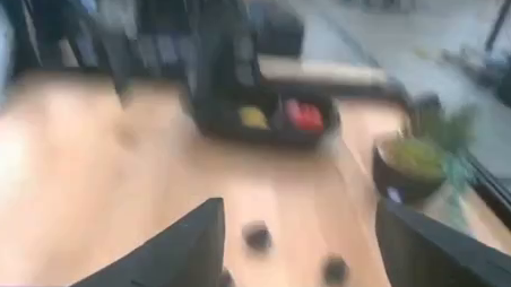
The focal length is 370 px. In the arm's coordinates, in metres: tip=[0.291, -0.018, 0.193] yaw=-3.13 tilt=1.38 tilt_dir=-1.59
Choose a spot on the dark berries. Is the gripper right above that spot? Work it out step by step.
Dark berries: pixel (259, 235)
Spot straight below the gripper: below the image
Gap right in the image ~ 0.015 m
Gap up in the image ~ 0.208 m
Image right, in the arm's axes = (cos(yaw), sin(yaw)) = (cos(-3.13), sin(-3.13)) = (-1.000, -0.012)
Image up, in the arm's axes = (-sin(yaw), cos(yaw)) = (0.012, -1.000)
Move = gap right * image right + gap up * image up = 0.015 * (-1.000, -0.012) + 0.208 * (0.012, -1.000) = (-0.013, -0.208) m
Goal = tip + move = (0.291, -0.018) + (-0.013, -0.208) = (0.278, -0.226) m
Length of the move = sqrt((-0.013)**2 + (-0.208)**2) = 0.208 m
Lined up (within 0.02 m)? 0.208 >= 0.02, so no
